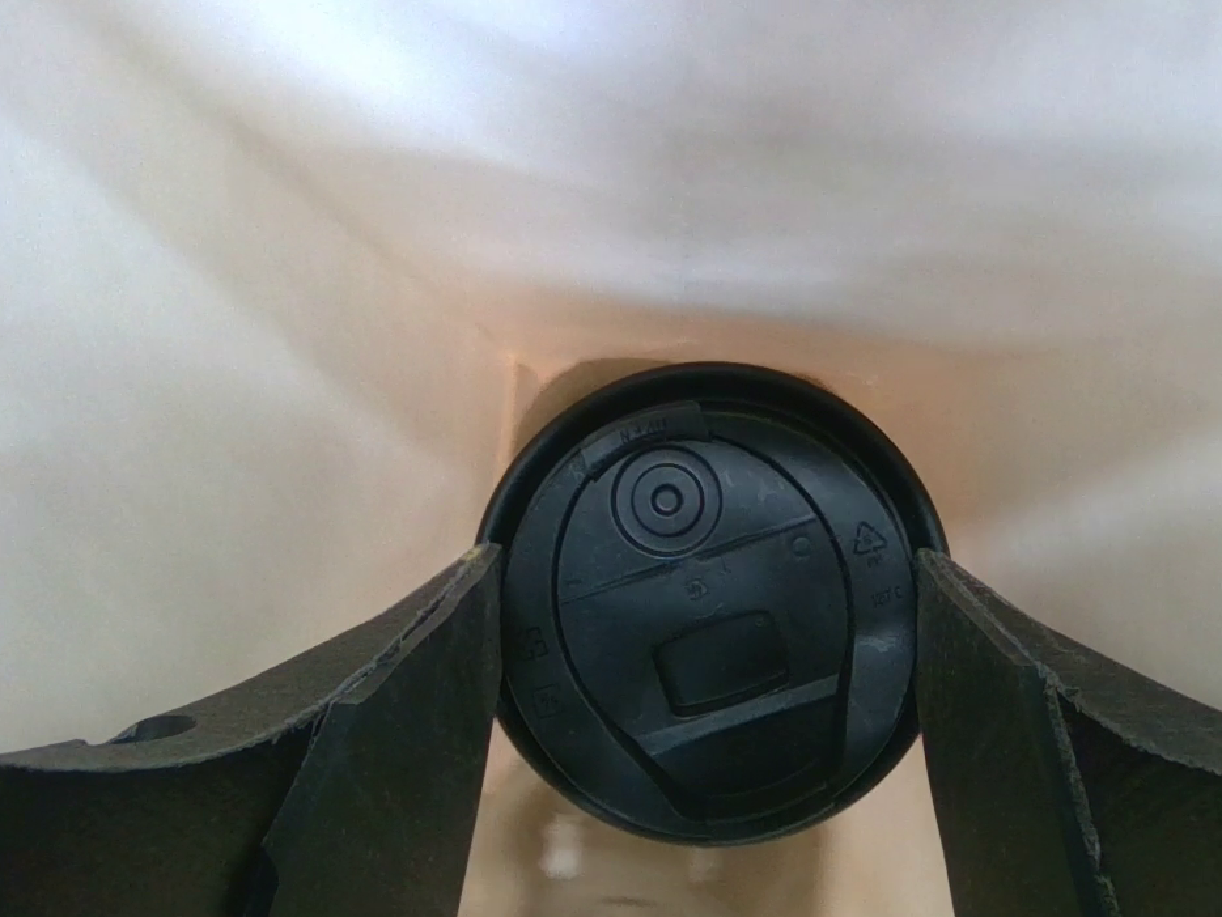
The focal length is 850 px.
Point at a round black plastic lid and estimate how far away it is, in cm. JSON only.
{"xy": [713, 519], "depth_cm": 13.8}
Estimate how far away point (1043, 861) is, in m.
0.09
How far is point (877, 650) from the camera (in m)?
0.14
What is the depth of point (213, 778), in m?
0.06
